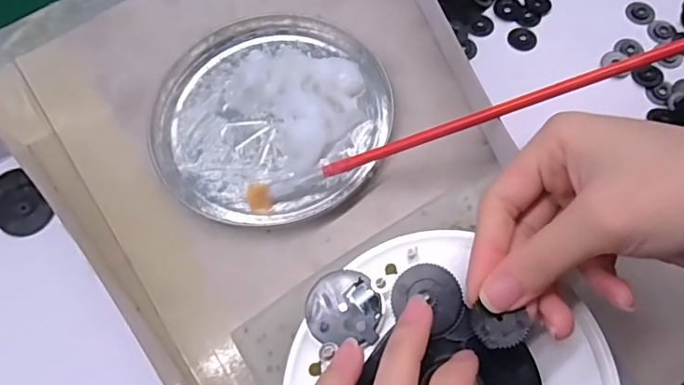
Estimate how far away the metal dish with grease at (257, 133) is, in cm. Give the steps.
Edge pixels: (150, 121), (394, 121)
Physical size: about 13.5 cm
Size in pixels = 394 - 150 = 244 px
Focal length: about 520 px
Depth = focal length * physical size / size in pixels = 520 * 13.5 / 244 = 28.8 cm
